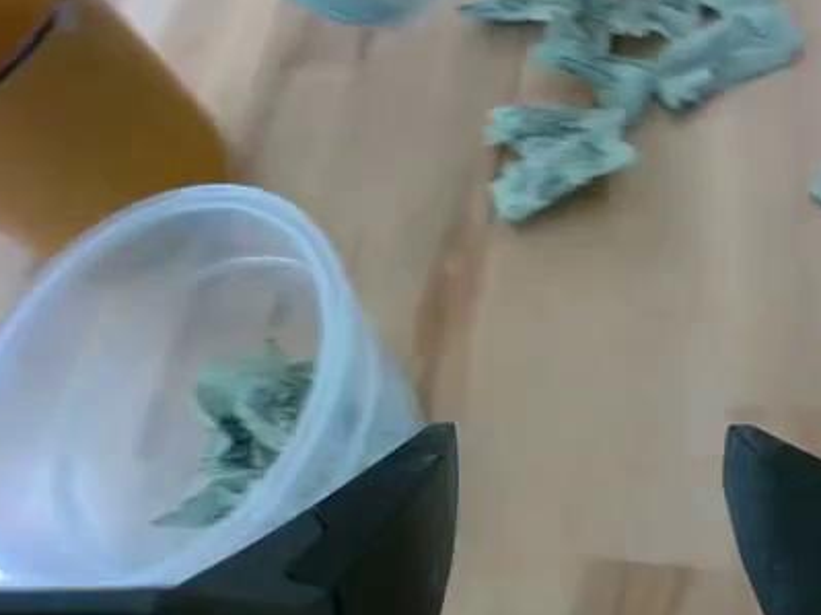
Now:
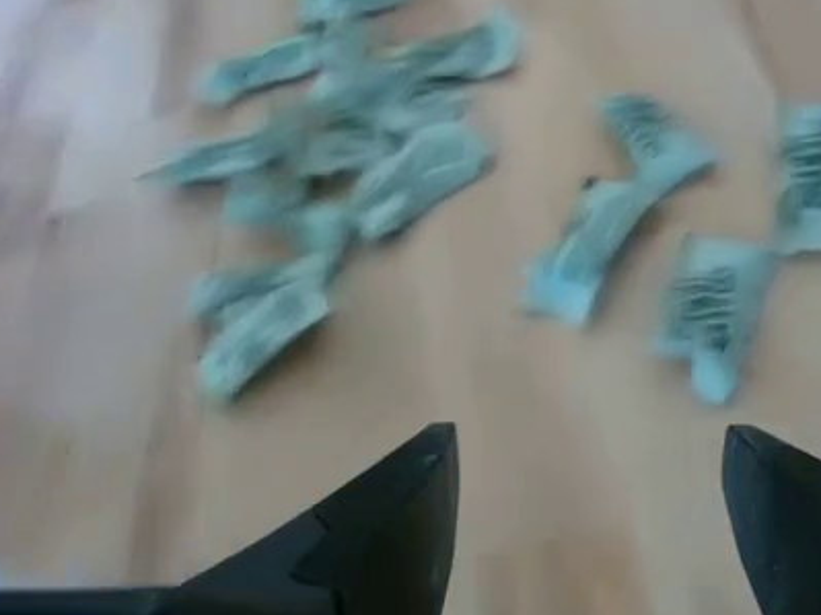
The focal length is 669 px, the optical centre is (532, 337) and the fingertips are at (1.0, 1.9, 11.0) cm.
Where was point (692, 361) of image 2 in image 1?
out of view
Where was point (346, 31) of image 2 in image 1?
out of view
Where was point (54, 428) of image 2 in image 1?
[357, 217]
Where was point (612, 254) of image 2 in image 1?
out of view
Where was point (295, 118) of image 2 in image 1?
out of view
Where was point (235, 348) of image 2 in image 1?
[531, 178]
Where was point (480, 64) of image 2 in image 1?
out of view
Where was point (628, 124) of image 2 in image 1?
out of view
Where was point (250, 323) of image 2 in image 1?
[546, 159]
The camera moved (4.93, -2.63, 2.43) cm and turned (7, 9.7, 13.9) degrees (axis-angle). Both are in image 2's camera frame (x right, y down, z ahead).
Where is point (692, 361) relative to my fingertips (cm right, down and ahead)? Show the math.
Same point in image 1: out of view, so can't triangulate
Estimated depth ≈ 19.6 cm
Right of the camera = (x − centre x) × depth ÷ focal length = (692 − 532) × 19.6 ÷ 669 = 4.7 cm
Down from the camera = (y − centre y) × depth ÷ focal length = (361 − 337) × 19.6 ÷ 669 = 0.7 cm
From the fingertips = (right, down, depth) − fingertips = (4.7, 0.7, 19.6) − (1.0, 1.9, 11.0) = (3.7, -1.2, 8.6) cm
Is that point where the fingertips would close? no
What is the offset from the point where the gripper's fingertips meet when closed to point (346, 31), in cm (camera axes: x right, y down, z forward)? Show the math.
Same point in image 1: out of view, so can't triangulate
Estimated depth ≈ 29.9 cm
Right of the camera ≈ -8.4 cm
Down from the camera ≈ -13.8 cm
From the fingertips = (right, down, depth) − fingertips = (-8.4, -13.8, 29.9) − (1.0, 1.9, 11.0) = (-9.4, -15.7, 18.9) cm
Is that point where the fingertips would close? no
